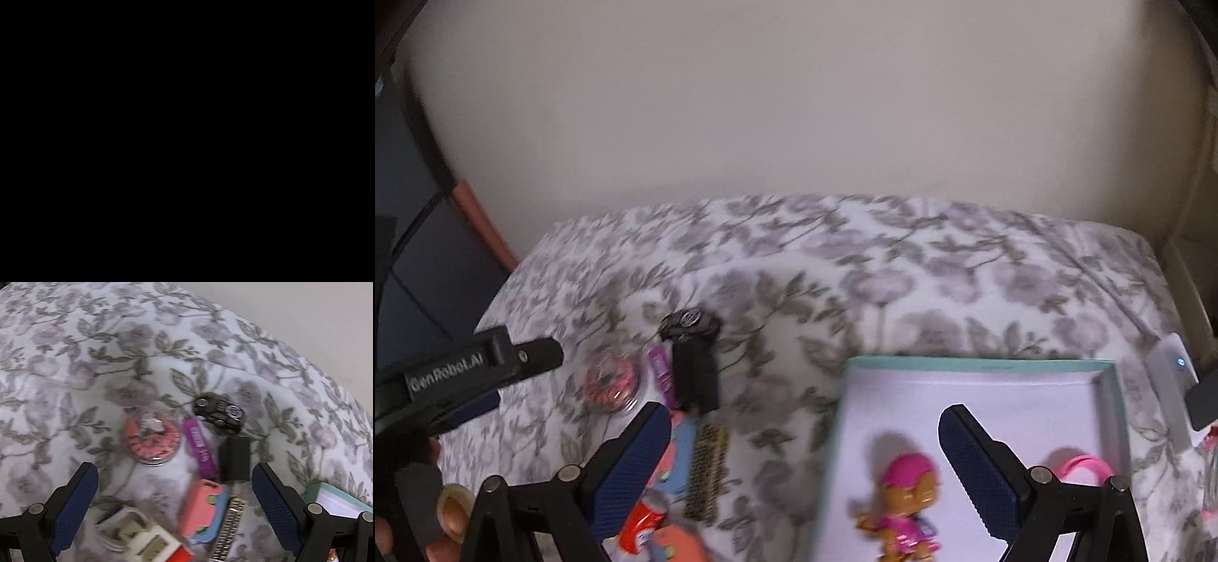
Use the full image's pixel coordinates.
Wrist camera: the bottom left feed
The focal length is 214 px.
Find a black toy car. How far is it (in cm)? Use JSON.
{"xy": [219, 409], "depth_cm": 27.0}
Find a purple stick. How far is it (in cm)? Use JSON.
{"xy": [200, 444], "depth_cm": 25.9}
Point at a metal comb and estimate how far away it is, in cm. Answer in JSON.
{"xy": [229, 529], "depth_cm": 20.9}
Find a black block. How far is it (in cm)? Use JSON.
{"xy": [235, 460], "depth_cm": 22.5}
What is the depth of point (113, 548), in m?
0.18
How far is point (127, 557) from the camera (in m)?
0.17
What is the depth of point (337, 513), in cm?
23.1
